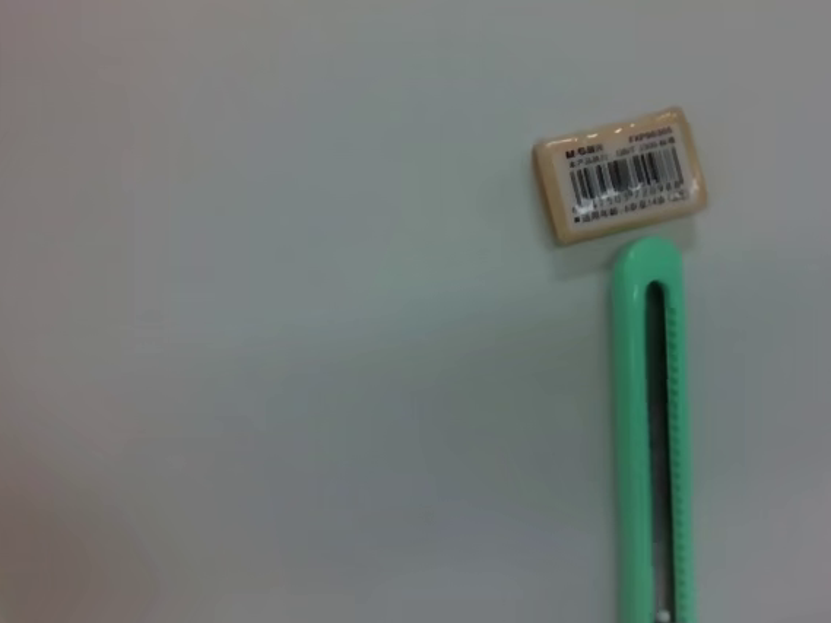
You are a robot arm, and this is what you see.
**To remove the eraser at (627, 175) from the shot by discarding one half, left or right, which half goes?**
right

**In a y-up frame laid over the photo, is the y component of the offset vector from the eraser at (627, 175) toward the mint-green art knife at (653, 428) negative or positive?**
negative

